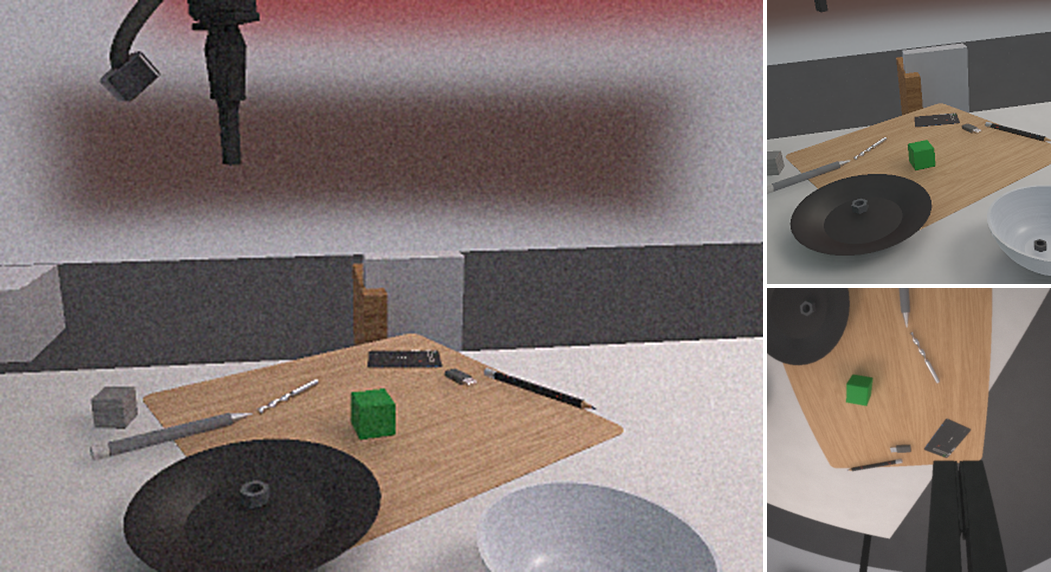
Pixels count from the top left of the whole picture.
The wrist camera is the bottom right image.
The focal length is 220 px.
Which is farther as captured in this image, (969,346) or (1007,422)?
(1007,422)

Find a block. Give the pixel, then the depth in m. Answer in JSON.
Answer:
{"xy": [859, 390], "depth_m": 0.309}

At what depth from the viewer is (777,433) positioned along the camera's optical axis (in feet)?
1.402

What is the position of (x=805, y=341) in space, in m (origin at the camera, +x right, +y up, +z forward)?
(-0.158, 0.132, 0.289)

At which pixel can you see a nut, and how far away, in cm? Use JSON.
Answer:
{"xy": [805, 310], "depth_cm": 25.7}

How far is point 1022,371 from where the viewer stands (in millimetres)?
1130

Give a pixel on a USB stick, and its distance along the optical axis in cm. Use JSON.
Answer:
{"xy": [901, 448], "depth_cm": 41.5}

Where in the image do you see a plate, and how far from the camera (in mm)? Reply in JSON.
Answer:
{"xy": [795, 327], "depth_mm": 278}

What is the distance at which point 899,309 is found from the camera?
26.2cm

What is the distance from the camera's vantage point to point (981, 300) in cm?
24.4

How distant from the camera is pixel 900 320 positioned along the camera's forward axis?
27.2 centimetres

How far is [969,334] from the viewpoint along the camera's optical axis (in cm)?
27.7

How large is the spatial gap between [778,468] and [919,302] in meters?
0.514

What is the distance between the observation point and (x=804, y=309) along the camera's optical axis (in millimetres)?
255

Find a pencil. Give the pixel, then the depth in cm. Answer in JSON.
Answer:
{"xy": [876, 465], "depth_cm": 45.2}

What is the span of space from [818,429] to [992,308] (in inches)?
14.48

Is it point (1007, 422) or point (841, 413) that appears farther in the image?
point (1007, 422)

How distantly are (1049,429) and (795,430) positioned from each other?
1.591m

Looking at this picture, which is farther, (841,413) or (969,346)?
(841,413)

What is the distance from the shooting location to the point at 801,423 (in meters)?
0.404

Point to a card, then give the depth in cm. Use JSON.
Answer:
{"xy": [947, 438], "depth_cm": 40.1}

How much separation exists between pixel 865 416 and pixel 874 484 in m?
0.200

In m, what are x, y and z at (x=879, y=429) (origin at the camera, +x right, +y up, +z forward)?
(-0.054, 0.001, 0.399)
